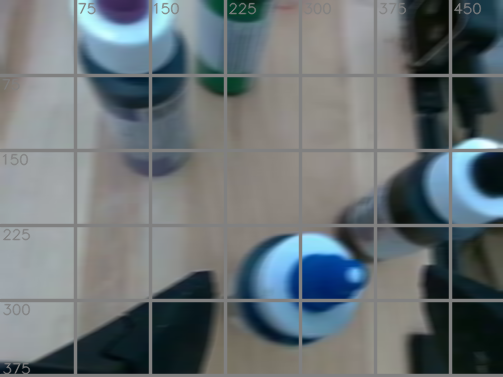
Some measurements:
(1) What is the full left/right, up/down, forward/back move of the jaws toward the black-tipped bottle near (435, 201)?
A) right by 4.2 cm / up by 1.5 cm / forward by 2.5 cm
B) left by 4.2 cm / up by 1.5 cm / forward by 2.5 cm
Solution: A
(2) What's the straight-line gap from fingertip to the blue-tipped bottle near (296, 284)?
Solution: 1.8 cm.
